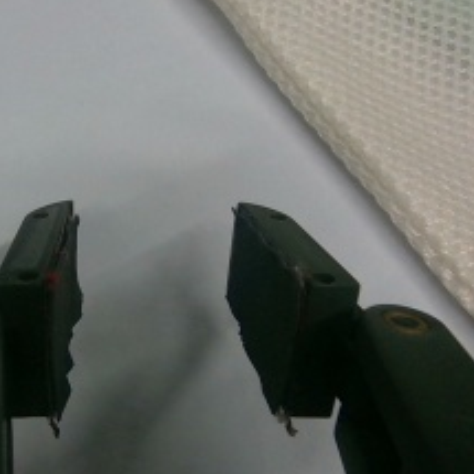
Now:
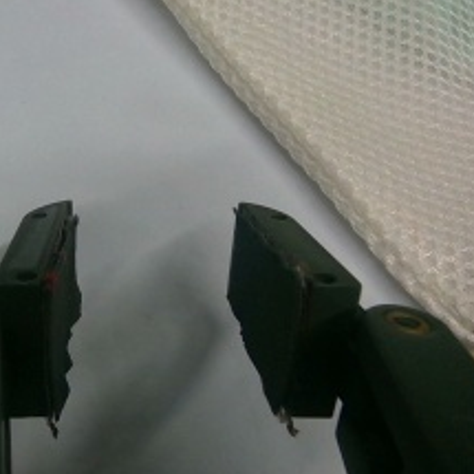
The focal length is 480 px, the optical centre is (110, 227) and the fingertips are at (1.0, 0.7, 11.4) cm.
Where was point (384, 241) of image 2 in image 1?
[441, 256]
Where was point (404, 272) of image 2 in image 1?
[462, 288]
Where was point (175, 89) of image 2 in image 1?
[230, 96]
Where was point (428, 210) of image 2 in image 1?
out of view
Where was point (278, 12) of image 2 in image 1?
[338, 23]
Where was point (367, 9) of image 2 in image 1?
[427, 24]
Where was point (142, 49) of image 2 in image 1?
[198, 55]
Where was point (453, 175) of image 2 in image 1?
out of view
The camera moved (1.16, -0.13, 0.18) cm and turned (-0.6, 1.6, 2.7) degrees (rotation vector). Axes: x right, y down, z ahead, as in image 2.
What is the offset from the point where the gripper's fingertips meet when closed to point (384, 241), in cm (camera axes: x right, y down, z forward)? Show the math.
Match in image 1: (441, 256)
Lens distortion: small
Without the rotation = (441, 256) rotated by (0.6, -1.6, -2.7) degrees = (422, 235)
Parallax in x = 422 − 384 = 38 px
Pixels from centre = 422 − 110 = 312 px
Depth = (focal length × move right − pixels from centre × move ahead) ÷ parallax = (480 × 1.16 − 312 × 0.18) ÷ 38 = (556.8 − 56.16) ÷ 38 = 500.64 ÷ 38 = 13.2 cm
Right of the camera = (x − centre x) × depth ÷ focal length = (384 − 110) × 13.2 ÷ 480 = 7.5 cm
Down from the camera = (y − centre y) × depth ÷ focal length = (241 − 227) × 13.2 ÷ 480 = 0.4 cm
Offset = (right, down, depth) − fingertips = (7.5, 0.4, 13.2) − (1.0, 0.7, 11.4) = (6.5, -0.3, 1.8) cm
Between the fingers? no
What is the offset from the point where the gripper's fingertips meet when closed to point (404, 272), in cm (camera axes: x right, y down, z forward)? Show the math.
Match in image 1: (462, 288)
Lens distortion: small
Without the rotation = (462, 288) rotated by (0.6, -1.6, -2.7) degrees = (444, 266)
Parallax in x = 444 − 404 = 40 px
Pixels from centre = 444 − 110 = 334 px
Depth = (focal length × move right − pixels from centre × move ahead) ÷ parallax = (480 × 1.16 − 334 × 0.18) ÷ 40 = (556.8 − 60.12) ÷ 40 = 496.68 ÷ 40 = 12.4 cm
Right of the camera = (x − centre x) × depth ÷ focal length = (404 − 110) × 12.4 ÷ 480 = 7.6 cm
Down from the camera = (y − centre y) × depth ÷ focal length = (272 − 227) × 12.4 ÷ 480 = 1.2 cm
Offset = (right, down, depth) − fingertips = (7.6, 1.2, 12.4) − (1.0, 0.7, 11.4) = (6.6, 0.5, 1.0) cm
Between the fingers? no
